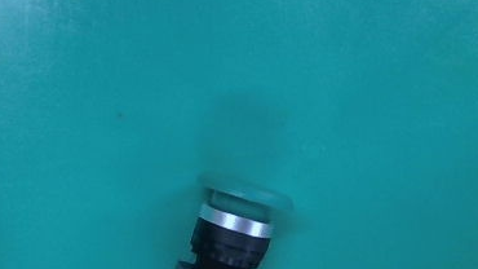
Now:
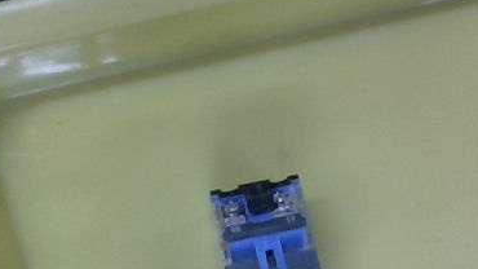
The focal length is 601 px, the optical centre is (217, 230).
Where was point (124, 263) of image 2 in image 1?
out of view
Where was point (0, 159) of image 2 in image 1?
out of view
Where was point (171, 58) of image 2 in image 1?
out of view
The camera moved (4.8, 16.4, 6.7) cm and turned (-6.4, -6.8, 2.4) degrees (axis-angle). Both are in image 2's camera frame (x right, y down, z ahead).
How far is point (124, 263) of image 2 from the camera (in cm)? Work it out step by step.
In image 1: out of view, so can't triangulate
Estimated depth ≈ 22.3 cm
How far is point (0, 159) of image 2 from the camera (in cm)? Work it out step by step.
In image 1: out of view, so can't triangulate
Estimated depth ≈ 20.9 cm
